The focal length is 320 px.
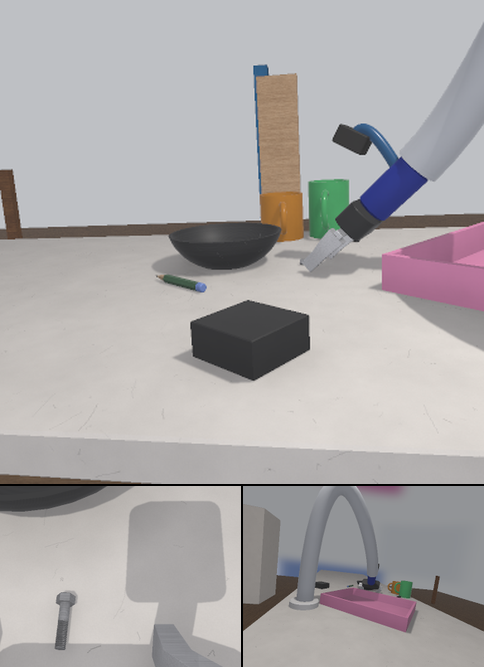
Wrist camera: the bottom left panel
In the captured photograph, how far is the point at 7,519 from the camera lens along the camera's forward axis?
0.173 meters

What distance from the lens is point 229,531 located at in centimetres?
17.6

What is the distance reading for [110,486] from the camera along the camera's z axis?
186mm

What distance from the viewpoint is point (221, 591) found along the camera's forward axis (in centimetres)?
16.0

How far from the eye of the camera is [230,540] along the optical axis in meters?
0.173

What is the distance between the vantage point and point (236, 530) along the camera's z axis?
176 millimetres

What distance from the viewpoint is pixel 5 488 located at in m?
0.177
